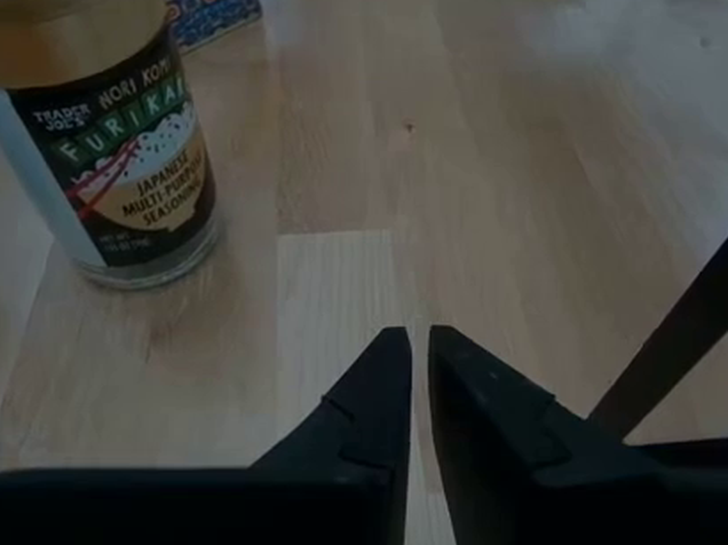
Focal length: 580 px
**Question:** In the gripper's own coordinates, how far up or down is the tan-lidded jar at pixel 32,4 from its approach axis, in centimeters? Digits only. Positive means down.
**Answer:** -6

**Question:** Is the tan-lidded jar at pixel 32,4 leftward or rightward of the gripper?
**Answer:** left

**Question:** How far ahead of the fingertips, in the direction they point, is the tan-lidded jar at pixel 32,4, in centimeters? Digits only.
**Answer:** 5

